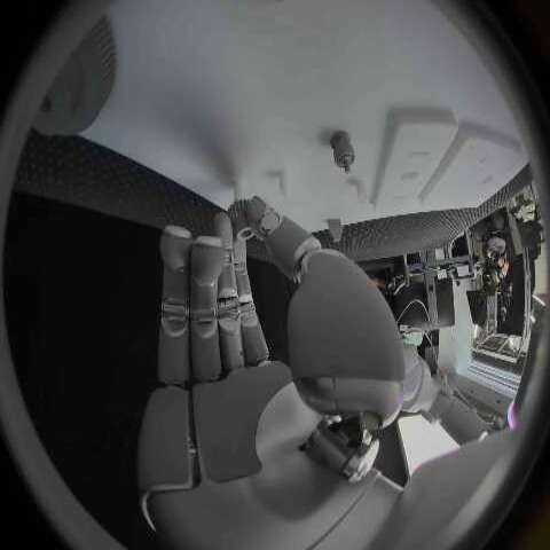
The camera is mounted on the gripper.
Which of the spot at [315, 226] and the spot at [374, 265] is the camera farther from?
The spot at [374, 265].

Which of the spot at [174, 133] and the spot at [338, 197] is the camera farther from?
The spot at [338, 197].

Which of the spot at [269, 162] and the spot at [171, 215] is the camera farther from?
The spot at [171, 215].

